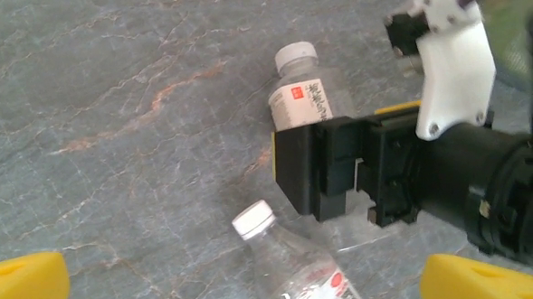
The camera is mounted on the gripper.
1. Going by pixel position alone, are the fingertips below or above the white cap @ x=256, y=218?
below
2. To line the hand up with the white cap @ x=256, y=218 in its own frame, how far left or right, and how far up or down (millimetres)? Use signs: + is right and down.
[10, 102]
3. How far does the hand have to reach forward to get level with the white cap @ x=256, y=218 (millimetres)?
150
